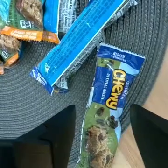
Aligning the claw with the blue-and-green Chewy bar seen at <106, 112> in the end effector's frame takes 0 cm to the right and 1 cm down.
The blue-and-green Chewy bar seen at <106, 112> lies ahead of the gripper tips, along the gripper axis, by 2 cm.
